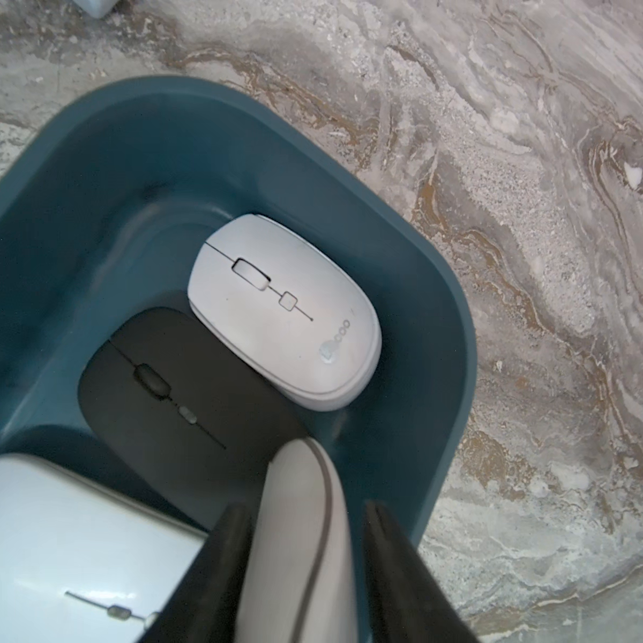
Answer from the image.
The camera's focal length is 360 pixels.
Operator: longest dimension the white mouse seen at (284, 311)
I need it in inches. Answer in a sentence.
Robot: At its longest, the white mouse seen at (284, 311) measures roughly 3.8 in.
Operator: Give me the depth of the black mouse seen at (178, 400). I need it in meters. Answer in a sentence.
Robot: The distance from the camera to the black mouse seen at (178, 400) is 0.146 m.
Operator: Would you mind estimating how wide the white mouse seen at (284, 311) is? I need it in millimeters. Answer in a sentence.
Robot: The physical width of the white mouse seen at (284, 311) comes out to 58 mm.
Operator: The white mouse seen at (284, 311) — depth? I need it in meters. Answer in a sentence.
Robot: The distance from the camera to the white mouse seen at (284, 311) is 0.158 m.
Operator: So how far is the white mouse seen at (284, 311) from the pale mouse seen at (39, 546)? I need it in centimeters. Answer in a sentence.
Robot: The straight-line distance between the white mouse seen at (284, 311) and the pale mouse seen at (39, 546) is 11.8 cm.
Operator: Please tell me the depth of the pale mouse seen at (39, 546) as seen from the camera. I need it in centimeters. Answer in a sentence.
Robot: Seen from the camera, the pale mouse seen at (39, 546) lies at a depth of 12.6 cm.
